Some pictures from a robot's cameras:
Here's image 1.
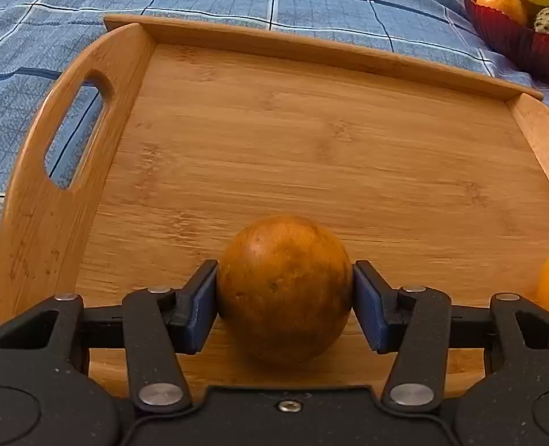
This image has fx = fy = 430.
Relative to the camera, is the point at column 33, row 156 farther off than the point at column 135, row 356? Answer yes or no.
yes
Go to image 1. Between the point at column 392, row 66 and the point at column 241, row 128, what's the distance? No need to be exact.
~14 cm
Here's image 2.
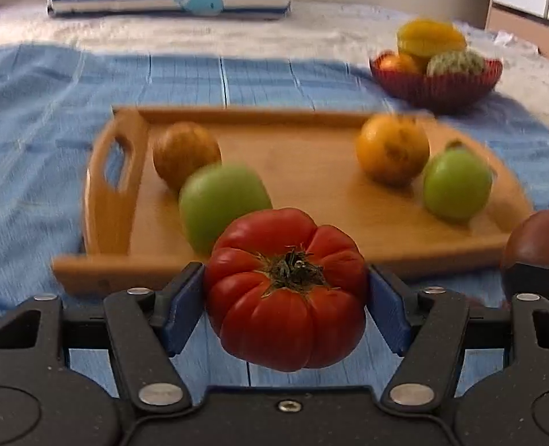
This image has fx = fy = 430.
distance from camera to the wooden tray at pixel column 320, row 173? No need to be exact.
~38 cm
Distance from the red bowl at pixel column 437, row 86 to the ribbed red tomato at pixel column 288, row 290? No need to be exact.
~52 cm
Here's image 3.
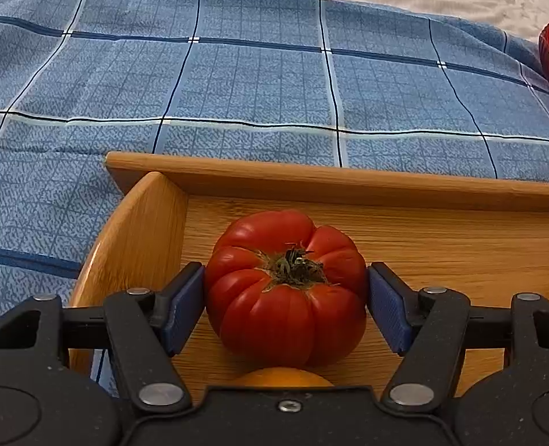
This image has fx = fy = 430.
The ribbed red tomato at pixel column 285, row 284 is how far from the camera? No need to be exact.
~14 cm
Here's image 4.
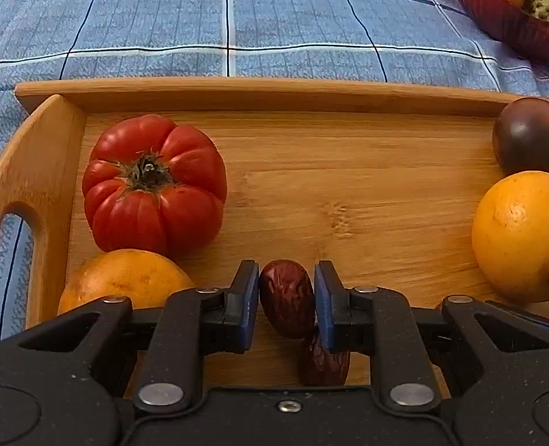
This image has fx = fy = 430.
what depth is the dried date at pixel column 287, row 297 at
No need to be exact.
~14 cm
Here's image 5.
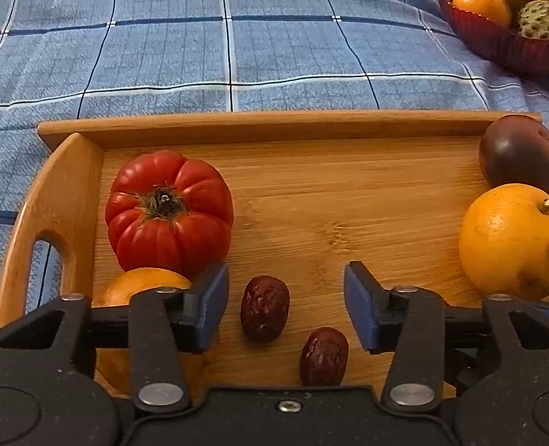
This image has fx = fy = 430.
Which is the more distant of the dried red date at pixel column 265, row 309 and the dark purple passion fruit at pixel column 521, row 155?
the dark purple passion fruit
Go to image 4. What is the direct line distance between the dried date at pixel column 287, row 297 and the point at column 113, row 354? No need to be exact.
~7 cm
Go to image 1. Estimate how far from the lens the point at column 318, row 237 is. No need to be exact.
~14 cm
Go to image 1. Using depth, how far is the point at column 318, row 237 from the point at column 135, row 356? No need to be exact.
~7 cm
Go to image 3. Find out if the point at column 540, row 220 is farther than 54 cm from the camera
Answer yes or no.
no
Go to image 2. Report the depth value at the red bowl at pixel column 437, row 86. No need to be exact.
~55 cm
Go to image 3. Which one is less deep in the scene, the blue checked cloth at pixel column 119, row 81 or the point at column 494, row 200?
the point at column 494, row 200
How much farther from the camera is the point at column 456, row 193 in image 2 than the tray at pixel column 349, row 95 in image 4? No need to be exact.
8 cm
